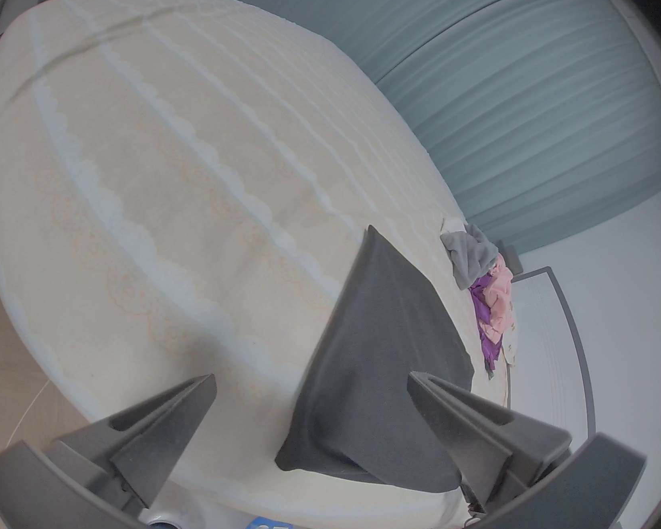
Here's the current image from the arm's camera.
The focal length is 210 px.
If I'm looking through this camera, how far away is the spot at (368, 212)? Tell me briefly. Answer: Roughly 0.250 meters from the viewpoint.
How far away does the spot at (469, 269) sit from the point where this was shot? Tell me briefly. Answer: Estimated at 0.459 meters.
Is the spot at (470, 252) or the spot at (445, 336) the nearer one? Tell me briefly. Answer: the spot at (445, 336)
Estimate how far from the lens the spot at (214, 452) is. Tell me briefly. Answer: Roughly 0.069 meters.
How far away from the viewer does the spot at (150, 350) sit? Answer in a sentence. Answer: Its depth is about 0.069 meters.
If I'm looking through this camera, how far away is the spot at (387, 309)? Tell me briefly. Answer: Looks like 0.180 meters.
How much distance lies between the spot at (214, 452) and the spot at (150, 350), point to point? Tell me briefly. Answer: Just about 0.060 meters.
